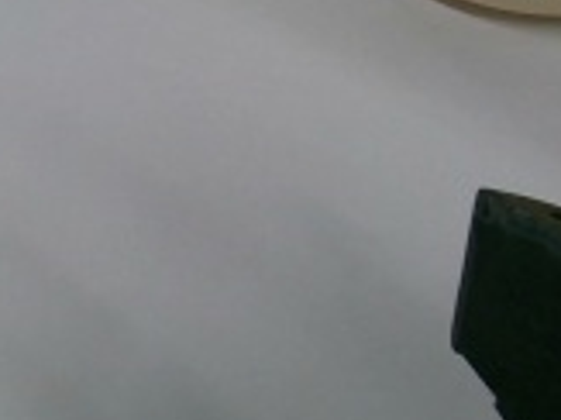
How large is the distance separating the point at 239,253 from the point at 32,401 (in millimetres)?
55

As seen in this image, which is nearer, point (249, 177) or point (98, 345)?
point (98, 345)

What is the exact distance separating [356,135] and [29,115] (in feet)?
0.274

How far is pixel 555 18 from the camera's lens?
22.0 centimetres

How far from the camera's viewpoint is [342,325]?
16.1 centimetres

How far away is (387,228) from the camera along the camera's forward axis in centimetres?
17.6

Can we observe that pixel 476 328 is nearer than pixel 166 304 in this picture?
Yes

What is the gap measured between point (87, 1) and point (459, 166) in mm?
113

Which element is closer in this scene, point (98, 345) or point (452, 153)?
point (98, 345)

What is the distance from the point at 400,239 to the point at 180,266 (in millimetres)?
48

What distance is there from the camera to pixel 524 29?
0.711ft

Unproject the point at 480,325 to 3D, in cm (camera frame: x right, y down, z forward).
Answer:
(2.3, 1.4, 10.0)

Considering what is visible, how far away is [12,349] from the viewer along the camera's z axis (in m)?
0.151

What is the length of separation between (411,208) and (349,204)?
0.044 feet

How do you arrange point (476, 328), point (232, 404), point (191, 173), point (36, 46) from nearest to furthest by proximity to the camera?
point (476, 328)
point (232, 404)
point (191, 173)
point (36, 46)

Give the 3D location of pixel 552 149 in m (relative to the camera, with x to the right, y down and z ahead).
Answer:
(0.061, -0.014, 0.192)

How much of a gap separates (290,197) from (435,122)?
0.043 meters

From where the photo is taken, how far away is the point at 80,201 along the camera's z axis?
174mm

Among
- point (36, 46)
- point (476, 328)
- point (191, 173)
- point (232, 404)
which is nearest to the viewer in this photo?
point (476, 328)

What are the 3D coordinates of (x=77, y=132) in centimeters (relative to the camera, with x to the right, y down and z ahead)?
(-5.2, -2.0, 18.6)

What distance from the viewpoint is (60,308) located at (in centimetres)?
15.7

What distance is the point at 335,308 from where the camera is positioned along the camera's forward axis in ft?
0.536

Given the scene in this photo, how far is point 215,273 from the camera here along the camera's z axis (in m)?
0.165
